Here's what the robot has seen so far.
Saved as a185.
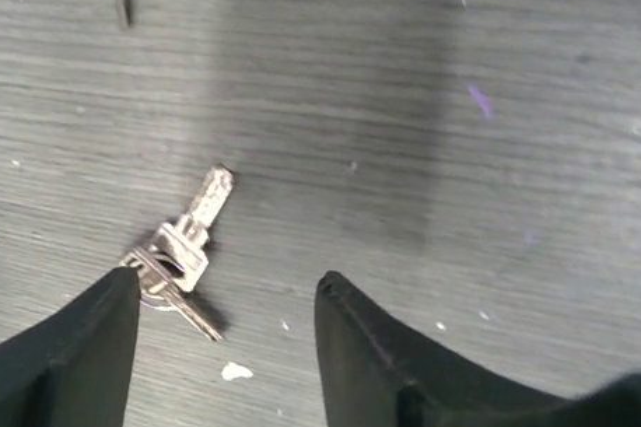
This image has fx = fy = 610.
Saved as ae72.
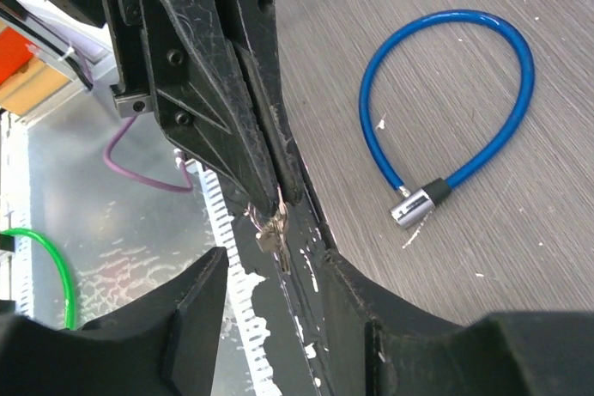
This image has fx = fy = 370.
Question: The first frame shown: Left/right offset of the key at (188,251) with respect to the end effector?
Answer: left 1.1 cm

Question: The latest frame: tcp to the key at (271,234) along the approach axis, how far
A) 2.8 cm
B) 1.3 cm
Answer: B

